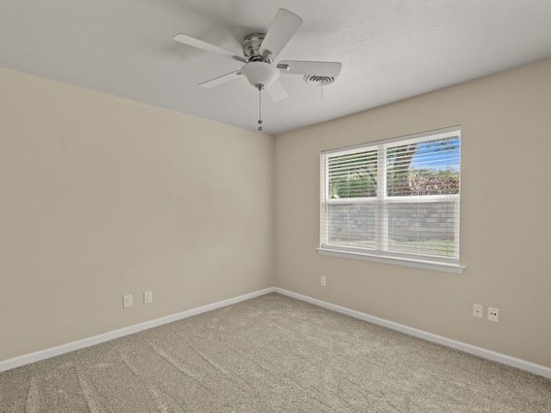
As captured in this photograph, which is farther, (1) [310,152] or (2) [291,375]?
(1) [310,152]

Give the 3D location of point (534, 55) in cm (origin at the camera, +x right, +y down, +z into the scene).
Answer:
(188, -110, 218)

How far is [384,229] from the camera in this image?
3.33 meters

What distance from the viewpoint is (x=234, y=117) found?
3.67 meters

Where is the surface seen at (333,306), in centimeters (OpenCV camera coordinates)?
(71, 124, 375)

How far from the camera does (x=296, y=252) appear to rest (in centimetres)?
424

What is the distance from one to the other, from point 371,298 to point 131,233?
2.65 metres

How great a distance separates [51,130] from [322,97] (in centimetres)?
245

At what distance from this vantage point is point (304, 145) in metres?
4.11

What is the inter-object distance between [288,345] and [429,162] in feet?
7.28

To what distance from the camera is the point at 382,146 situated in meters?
3.31

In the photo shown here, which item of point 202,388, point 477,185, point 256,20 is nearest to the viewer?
point 256,20

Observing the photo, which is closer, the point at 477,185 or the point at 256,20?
the point at 256,20

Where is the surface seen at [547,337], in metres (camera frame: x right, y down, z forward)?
(2.05, 0.99, 2.26)

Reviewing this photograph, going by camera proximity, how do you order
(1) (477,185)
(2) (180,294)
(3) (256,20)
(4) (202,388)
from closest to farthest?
(3) (256,20), (4) (202,388), (1) (477,185), (2) (180,294)

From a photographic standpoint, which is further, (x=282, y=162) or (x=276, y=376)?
(x=282, y=162)

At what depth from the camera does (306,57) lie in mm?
2215

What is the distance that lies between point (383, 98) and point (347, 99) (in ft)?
1.16

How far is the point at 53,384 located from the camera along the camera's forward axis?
223 cm

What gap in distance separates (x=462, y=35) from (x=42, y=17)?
2537mm

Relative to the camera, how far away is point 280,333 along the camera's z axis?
3.09 m

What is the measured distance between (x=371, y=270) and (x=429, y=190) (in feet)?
3.49

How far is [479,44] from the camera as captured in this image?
2.02 metres
